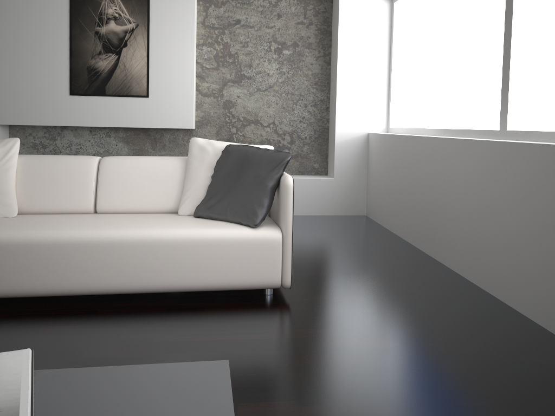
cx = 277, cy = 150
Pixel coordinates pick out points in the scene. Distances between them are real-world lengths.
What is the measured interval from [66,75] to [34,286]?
279 cm

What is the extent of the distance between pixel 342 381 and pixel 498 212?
4.69 ft

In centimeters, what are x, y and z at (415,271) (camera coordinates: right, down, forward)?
(90, 78, 311)

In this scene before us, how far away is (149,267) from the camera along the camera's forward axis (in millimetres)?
2400

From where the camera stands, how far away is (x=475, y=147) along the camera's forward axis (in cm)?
290

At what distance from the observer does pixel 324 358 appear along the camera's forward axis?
191 centimetres

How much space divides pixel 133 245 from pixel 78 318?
407 mm

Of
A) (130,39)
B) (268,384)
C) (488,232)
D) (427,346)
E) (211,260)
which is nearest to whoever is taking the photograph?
(268,384)

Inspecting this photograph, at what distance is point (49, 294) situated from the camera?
2343 mm

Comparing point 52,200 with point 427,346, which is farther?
point 52,200

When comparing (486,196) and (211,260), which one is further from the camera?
(486,196)

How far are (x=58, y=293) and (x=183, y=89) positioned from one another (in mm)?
2726

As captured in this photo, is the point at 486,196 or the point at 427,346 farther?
the point at 486,196

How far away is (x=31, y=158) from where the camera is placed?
9.57 ft

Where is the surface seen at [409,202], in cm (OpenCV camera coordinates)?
(107, 42, 388)

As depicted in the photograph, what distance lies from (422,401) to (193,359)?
2.83 ft

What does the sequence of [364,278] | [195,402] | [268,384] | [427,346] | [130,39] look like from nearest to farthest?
[195,402] < [268,384] < [427,346] < [364,278] < [130,39]

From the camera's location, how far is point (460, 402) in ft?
5.34

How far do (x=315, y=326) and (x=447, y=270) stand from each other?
4.38 feet

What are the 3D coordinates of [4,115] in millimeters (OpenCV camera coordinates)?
(-2599, -340, 4544)

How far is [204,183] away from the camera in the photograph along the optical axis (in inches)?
115

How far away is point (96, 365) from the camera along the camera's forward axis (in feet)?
5.96

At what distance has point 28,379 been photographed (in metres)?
1.11
